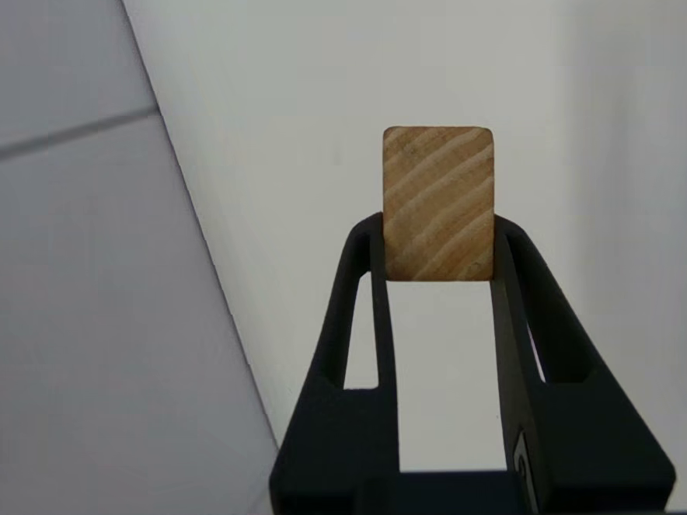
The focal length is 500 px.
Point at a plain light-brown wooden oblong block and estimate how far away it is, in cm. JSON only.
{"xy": [436, 155], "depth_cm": 11.2}
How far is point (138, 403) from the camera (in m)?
0.393
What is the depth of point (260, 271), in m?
0.442
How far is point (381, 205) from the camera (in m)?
0.363
